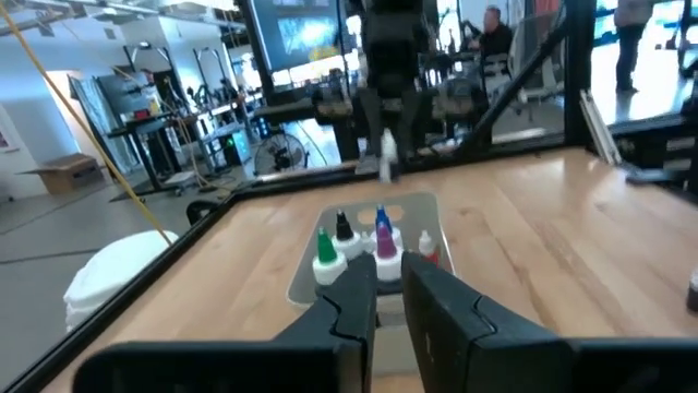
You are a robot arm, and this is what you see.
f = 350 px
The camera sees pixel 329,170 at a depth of 84.2 centimeters.
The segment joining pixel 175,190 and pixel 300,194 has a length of 420.4 centimeters.
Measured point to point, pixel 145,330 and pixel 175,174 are 473.4 centimeters apart.
